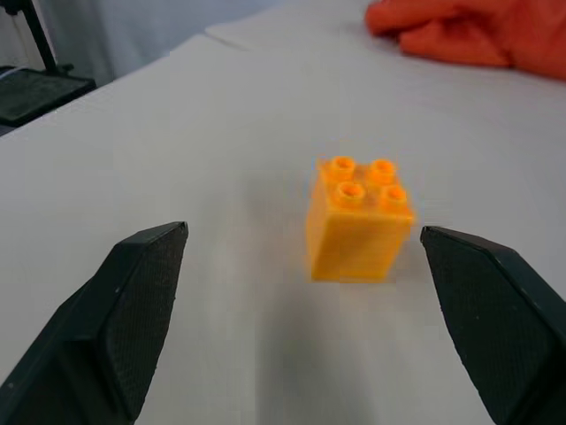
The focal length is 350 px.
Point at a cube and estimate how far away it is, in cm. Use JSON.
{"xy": [357, 218], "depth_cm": 12.5}
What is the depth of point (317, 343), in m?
0.123
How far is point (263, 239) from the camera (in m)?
0.154
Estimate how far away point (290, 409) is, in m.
0.105
